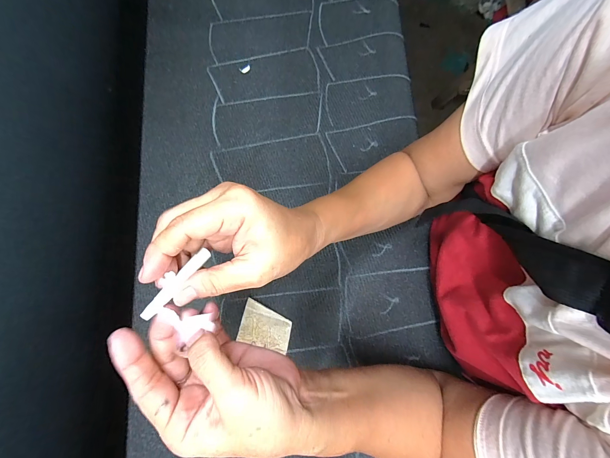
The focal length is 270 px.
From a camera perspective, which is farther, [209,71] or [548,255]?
[209,71]

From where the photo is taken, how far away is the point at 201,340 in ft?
0.543

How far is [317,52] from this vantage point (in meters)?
0.436

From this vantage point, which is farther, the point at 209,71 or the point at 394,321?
the point at 209,71

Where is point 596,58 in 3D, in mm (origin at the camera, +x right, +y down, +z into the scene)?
(169, -98, 156)

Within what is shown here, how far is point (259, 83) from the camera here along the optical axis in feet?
1.393

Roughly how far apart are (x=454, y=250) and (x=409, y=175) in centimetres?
10.0

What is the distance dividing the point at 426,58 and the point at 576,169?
4.623ft

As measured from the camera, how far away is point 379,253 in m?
0.367

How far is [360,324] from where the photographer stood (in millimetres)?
348

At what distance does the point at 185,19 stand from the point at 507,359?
2.035 ft

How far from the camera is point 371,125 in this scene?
0.408 metres

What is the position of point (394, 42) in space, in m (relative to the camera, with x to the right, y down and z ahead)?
(0.144, -0.300, 0.434)

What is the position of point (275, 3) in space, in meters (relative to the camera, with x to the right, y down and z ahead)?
(-0.049, -0.377, 0.451)

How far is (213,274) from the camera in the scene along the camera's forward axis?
6.78 inches

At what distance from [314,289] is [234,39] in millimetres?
416

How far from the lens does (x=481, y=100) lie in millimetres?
229

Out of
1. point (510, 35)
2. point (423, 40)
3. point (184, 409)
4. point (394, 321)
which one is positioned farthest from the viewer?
point (423, 40)

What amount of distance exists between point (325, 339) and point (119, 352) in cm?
24.4

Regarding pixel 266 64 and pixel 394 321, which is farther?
pixel 266 64

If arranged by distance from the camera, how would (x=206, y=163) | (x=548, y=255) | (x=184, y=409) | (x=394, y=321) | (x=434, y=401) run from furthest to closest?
(x=206, y=163), (x=394, y=321), (x=434, y=401), (x=548, y=255), (x=184, y=409)

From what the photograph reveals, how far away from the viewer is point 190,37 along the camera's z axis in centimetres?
44.8

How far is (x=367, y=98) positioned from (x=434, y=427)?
417 millimetres
